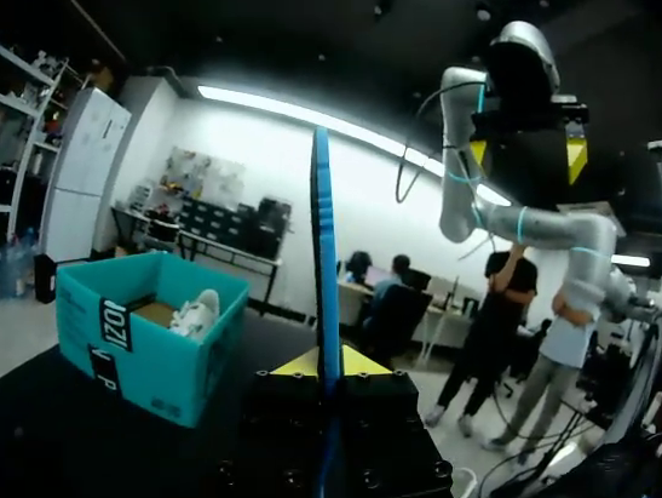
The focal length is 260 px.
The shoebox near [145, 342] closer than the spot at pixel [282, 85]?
Yes.
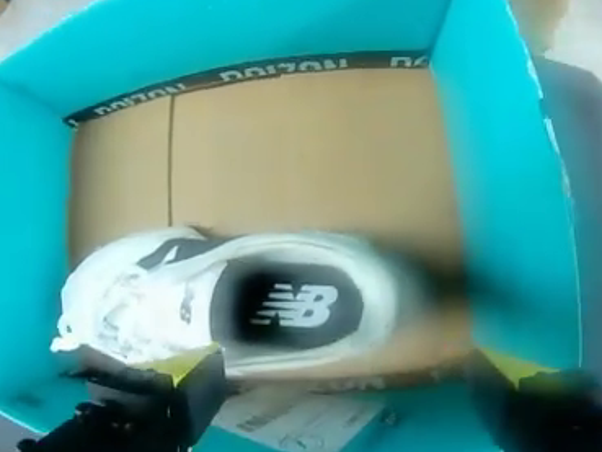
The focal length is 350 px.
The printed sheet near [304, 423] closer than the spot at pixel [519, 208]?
No.
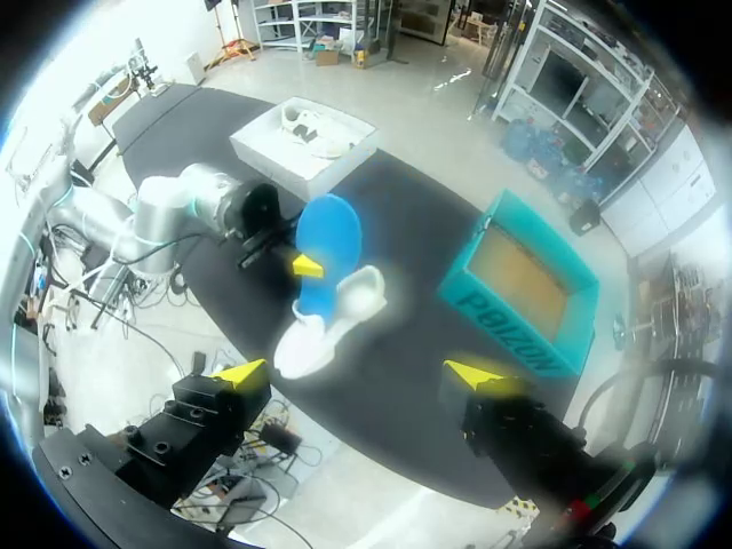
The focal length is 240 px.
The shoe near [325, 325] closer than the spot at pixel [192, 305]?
Yes.
